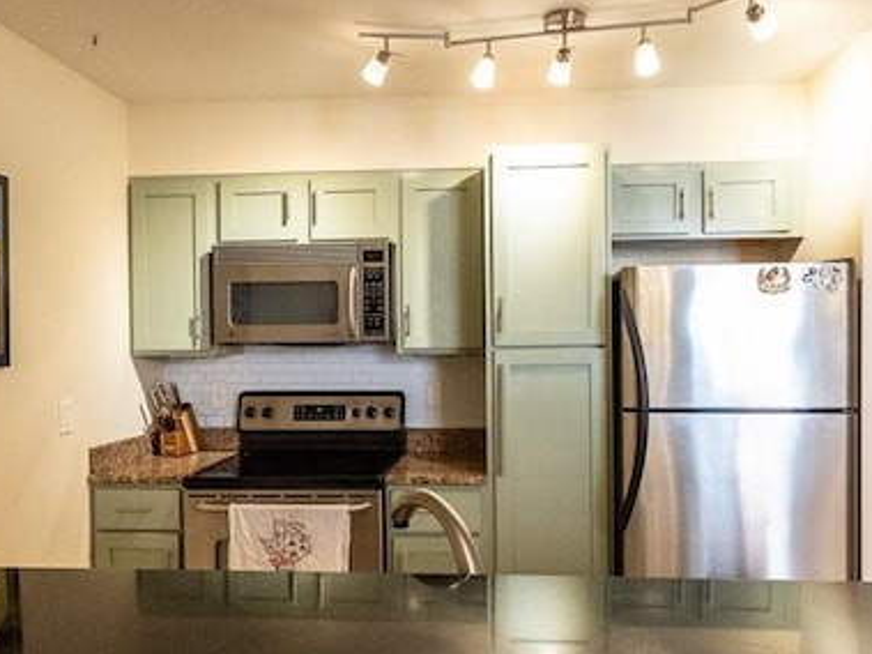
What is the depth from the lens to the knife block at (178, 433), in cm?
319.3
